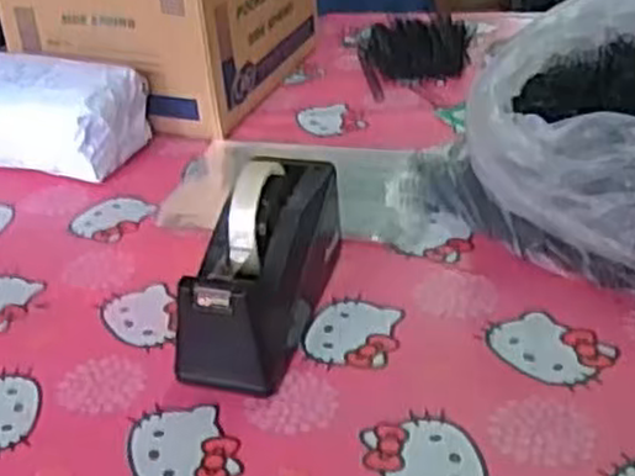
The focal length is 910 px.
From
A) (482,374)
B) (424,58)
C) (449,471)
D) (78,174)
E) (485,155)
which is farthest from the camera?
(424,58)

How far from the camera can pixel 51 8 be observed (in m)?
1.053

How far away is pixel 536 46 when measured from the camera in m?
0.850

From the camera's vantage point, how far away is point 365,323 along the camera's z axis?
2.417 ft

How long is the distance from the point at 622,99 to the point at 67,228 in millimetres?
532

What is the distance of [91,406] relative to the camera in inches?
26.64

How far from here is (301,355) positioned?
706 mm

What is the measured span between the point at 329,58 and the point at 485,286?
551 mm

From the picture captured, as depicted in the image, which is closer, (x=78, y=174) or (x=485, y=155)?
(x=485, y=155)

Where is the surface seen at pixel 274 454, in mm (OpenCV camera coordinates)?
(-29, 145, 624)

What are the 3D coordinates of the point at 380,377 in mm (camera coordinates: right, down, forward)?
(46, 102, 681)

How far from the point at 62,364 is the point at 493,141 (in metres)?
0.393

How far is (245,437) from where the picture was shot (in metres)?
0.638

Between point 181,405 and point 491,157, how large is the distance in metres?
0.326

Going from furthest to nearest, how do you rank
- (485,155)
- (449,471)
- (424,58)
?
(424,58) > (485,155) > (449,471)

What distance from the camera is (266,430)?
642mm

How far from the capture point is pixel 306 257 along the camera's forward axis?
0.724 metres

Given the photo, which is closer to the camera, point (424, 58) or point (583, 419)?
point (583, 419)

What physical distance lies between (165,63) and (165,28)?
1.67 inches

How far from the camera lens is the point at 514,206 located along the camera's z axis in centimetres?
78.1

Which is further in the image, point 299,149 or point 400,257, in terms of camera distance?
point 299,149

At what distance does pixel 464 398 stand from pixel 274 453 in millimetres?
140

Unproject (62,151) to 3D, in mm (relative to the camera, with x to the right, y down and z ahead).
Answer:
(-272, -92, 952)
